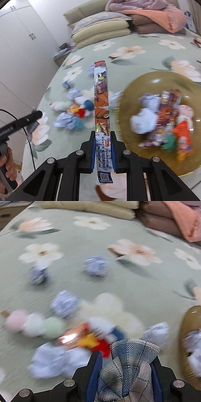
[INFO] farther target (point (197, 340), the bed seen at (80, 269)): the bed seen at (80, 269)
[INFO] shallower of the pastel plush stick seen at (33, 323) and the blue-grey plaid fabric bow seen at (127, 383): the blue-grey plaid fabric bow
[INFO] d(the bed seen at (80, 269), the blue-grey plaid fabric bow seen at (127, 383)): 37.6 cm
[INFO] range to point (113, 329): 26.5 cm
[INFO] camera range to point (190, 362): 24.0 cm
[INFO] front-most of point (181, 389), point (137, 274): point (181, 389)
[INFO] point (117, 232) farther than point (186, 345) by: 40.2 cm
